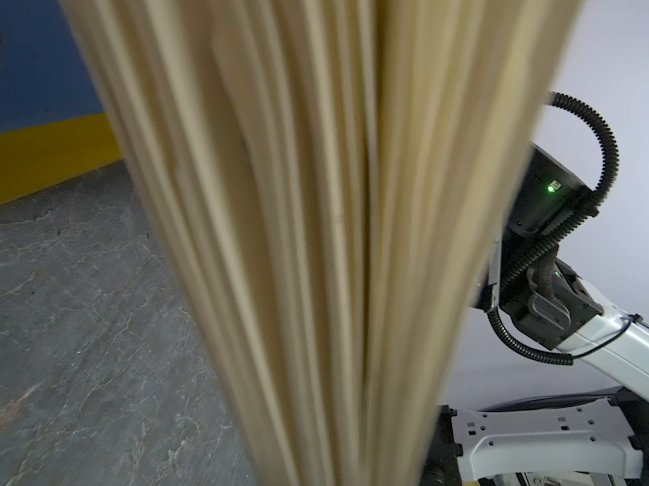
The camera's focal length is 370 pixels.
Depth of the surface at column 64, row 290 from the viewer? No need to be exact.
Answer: 28 cm.
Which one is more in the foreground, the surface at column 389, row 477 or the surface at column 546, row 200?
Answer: The surface at column 389, row 477.
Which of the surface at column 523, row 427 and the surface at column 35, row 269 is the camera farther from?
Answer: The surface at column 523, row 427.
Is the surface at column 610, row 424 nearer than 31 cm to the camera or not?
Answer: No.
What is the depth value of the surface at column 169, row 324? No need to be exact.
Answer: 34 cm.
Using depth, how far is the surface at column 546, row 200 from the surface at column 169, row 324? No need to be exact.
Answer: 33 cm.
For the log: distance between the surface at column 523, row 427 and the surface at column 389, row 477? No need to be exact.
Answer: 48 cm.
